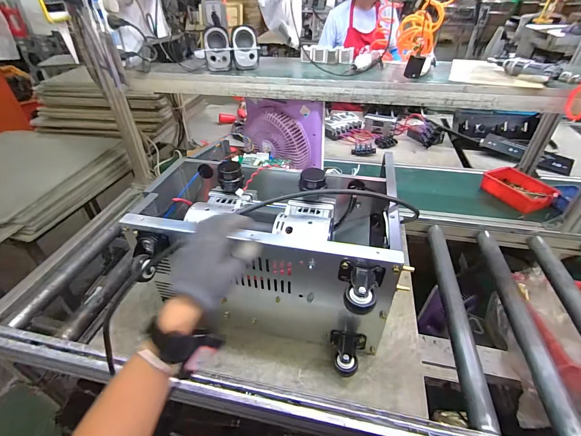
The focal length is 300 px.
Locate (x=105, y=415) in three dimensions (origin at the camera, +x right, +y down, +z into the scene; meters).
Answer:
(-0.202, 0.215, 0.330)

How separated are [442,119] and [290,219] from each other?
154.9 cm

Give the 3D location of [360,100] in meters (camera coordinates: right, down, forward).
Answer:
(0.199, -0.332, 0.853)

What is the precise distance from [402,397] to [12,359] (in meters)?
0.90

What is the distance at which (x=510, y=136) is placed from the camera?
1.43 m

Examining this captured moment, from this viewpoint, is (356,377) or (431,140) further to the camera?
(431,140)

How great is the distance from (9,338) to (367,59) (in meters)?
1.16

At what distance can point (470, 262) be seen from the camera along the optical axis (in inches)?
62.93

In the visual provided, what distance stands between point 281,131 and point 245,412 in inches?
29.69

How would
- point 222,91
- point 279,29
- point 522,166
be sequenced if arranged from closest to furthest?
1. point 222,91
2. point 279,29
3. point 522,166

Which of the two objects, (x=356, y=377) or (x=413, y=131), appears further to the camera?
(x=413, y=131)

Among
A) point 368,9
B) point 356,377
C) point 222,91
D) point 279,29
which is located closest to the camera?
point 356,377

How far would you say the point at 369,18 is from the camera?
5.673 ft

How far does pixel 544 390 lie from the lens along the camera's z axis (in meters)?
0.60

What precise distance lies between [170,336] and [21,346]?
539mm

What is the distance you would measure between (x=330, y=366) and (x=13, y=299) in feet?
2.78

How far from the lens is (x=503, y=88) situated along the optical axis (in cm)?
78.7

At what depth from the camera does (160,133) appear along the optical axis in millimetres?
1442

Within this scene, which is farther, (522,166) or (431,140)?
(431,140)

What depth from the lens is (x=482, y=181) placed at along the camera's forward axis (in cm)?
112.3

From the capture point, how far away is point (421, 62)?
28.40 inches

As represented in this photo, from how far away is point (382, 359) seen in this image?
62.1cm

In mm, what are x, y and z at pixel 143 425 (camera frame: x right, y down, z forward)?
(-170, 238, 349)
